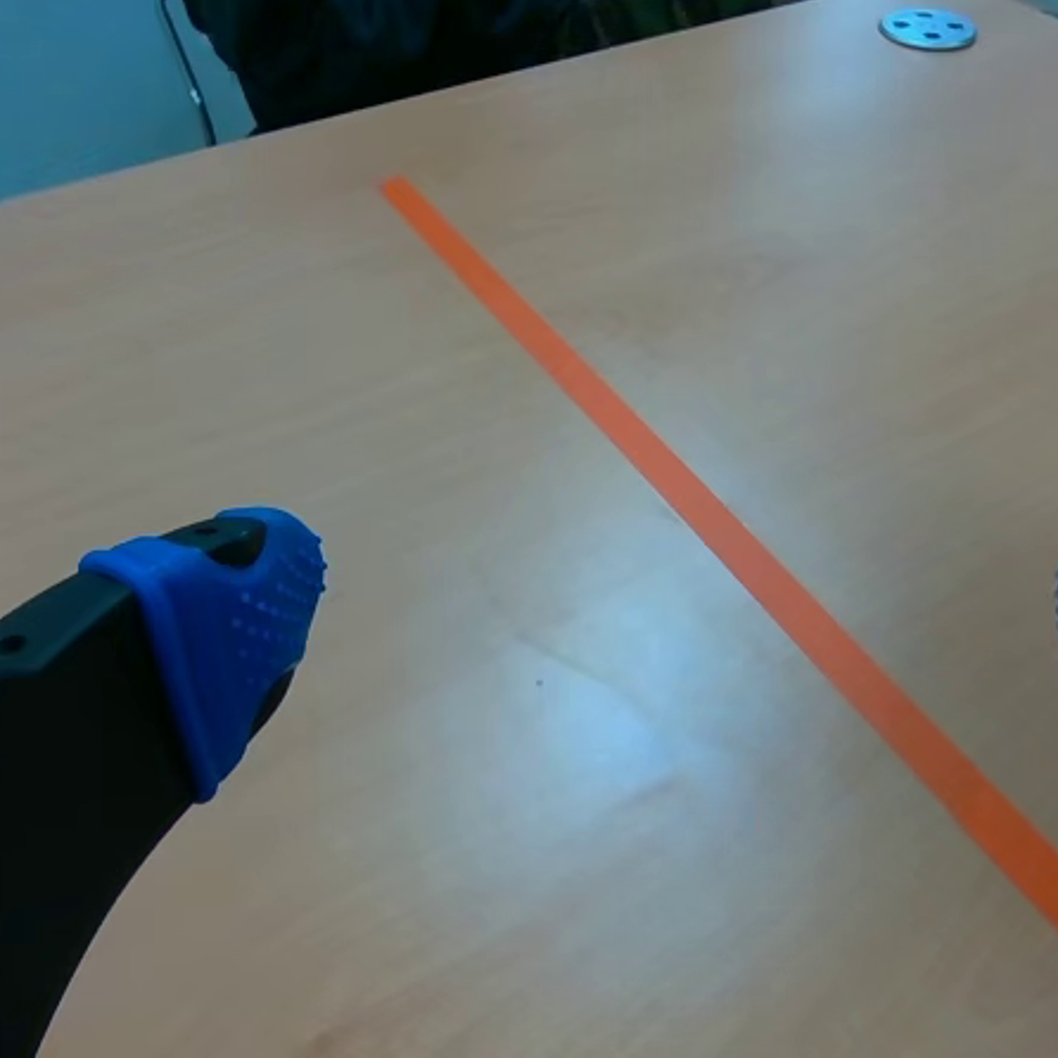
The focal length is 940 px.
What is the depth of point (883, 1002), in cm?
26.6
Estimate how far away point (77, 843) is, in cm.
7.7
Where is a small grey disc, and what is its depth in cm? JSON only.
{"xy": [919, 27], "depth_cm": 69.3}
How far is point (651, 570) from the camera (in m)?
0.365
